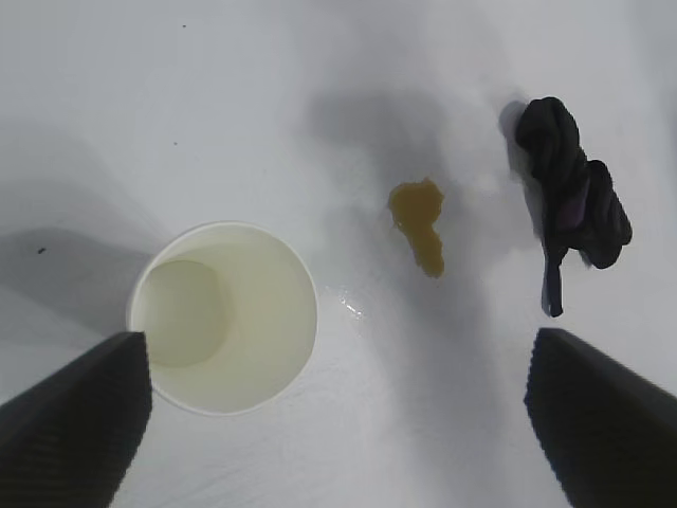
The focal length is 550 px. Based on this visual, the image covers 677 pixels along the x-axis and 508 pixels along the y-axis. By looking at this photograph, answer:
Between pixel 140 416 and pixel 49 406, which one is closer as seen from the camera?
pixel 49 406

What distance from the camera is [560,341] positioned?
0.111 meters

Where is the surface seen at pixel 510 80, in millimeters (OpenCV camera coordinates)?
(122, -117, 405)

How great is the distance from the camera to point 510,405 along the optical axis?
14.72 inches

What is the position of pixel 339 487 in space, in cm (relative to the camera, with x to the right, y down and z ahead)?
(-0.3, 13.7, 30.3)

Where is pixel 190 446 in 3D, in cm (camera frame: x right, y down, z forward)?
(-7.5, 10.0, 26.6)

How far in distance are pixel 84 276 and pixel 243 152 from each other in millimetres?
102

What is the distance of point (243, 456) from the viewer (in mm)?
278

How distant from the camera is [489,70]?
0.396 m

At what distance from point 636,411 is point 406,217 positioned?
264mm

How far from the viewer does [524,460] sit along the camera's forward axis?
0.374 metres

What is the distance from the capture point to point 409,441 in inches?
13.00

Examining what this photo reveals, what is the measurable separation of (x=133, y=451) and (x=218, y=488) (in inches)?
6.88

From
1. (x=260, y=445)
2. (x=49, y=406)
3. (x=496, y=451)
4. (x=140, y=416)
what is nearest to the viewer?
(x=49, y=406)

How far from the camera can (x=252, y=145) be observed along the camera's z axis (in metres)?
0.300

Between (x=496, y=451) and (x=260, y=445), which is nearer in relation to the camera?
(x=260, y=445)

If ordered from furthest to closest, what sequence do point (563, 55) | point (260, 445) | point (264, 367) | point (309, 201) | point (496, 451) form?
point (563, 55), point (496, 451), point (309, 201), point (260, 445), point (264, 367)

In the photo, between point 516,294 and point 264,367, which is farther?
point 516,294

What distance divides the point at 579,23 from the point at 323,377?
13.92 inches

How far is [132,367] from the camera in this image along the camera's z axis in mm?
112

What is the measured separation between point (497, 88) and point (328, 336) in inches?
8.75

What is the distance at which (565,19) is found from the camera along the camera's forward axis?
440 mm

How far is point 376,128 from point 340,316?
0.394 ft
